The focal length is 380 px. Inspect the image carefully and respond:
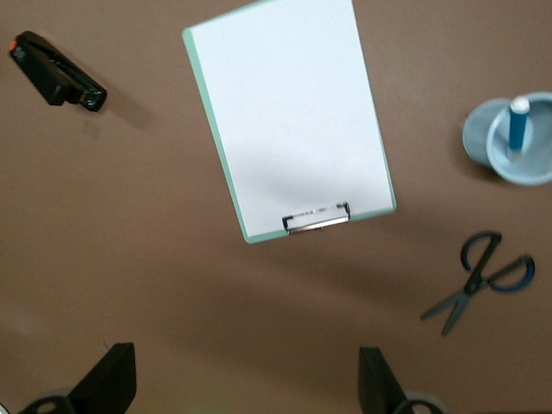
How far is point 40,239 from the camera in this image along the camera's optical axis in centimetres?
63.2

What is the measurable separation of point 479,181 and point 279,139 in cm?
26.7

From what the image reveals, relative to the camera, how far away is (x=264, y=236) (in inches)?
21.96

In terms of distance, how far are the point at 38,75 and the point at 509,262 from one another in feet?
2.176

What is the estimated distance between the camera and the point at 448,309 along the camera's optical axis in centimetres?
53.3

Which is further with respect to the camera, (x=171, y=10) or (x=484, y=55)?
(x=171, y=10)

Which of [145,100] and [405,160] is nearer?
[405,160]

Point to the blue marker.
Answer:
[517,124]

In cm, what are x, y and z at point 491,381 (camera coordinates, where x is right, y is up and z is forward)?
(31.4, -25.5, 54.4)

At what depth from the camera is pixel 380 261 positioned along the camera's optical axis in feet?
1.763

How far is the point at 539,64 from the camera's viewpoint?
17.83 inches

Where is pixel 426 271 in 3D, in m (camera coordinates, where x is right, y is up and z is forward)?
(0.209, -0.090, 0.528)

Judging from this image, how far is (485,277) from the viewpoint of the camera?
1.688 ft

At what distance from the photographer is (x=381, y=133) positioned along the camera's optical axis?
50.2cm

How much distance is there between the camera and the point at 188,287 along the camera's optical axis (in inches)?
23.66

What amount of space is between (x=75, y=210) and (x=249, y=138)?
312 millimetres

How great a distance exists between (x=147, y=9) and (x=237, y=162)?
23.9 cm

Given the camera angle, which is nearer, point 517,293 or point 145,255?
point 517,293
